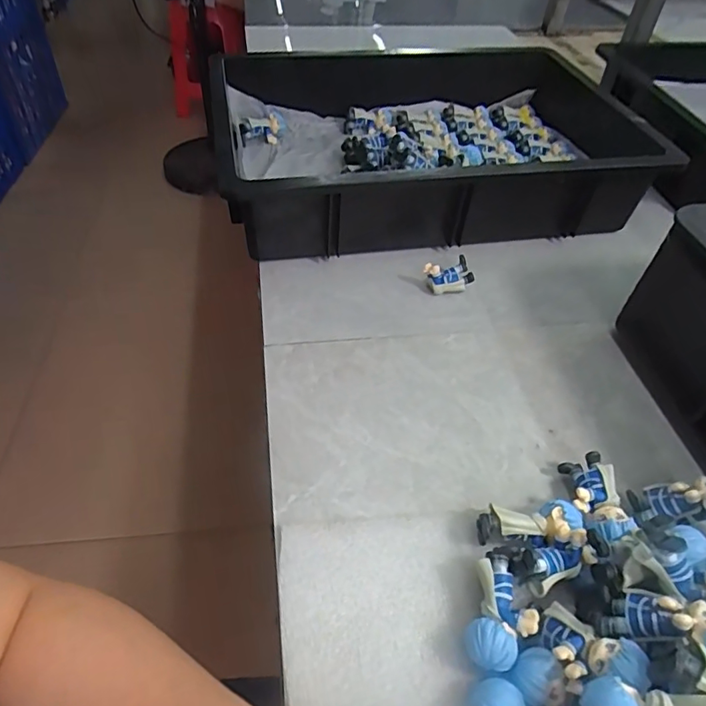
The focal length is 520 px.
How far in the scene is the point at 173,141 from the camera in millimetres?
2232

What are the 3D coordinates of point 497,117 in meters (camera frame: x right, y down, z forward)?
(0.194, -0.318, 0.719)

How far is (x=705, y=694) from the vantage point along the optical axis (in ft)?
0.72

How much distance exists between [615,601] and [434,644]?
100mm

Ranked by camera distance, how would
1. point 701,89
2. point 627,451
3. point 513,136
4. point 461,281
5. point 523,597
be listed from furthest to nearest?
point 701,89, point 513,136, point 461,281, point 627,451, point 523,597

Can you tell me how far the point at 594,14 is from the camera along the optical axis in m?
1.36

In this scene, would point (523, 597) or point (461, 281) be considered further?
point (461, 281)

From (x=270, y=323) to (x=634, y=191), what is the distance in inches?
15.63

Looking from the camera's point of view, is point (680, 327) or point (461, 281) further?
point (461, 281)

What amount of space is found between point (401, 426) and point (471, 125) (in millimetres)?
480

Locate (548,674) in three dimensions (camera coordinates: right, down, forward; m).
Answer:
(0.098, 0.162, 0.262)

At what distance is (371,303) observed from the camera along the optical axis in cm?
50.0

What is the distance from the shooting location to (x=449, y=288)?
0.50 m

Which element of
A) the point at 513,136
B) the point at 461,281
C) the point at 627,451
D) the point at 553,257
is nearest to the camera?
the point at 627,451

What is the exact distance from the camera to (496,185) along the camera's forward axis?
0.50 m

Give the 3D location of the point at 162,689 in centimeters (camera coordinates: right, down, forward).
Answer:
(-9.2, 16.1, 24.6)

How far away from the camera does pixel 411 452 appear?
381mm

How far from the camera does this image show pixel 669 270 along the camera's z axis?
42.2 centimetres

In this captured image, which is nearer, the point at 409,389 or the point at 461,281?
the point at 409,389

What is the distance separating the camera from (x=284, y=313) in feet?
1.56

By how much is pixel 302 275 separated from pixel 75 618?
0.34m

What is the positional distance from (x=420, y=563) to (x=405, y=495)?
0.05 m

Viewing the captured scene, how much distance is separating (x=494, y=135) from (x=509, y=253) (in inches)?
8.43
